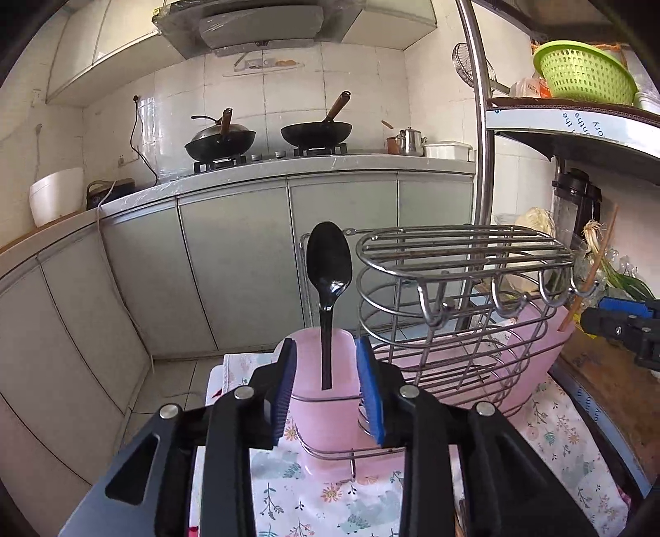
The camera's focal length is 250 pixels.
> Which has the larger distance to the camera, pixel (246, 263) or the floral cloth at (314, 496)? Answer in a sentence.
Pixel (246, 263) is more distant.
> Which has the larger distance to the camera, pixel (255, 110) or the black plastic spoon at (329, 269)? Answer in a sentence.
Pixel (255, 110) is more distant.
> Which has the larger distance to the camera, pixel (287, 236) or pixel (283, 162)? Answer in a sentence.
Pixel (287, 236) is more distant.
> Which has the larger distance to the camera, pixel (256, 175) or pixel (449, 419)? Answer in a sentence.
Pixel (256, 175) is more distant.
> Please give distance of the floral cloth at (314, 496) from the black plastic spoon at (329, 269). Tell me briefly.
Straight line: 23.0 centimetres.
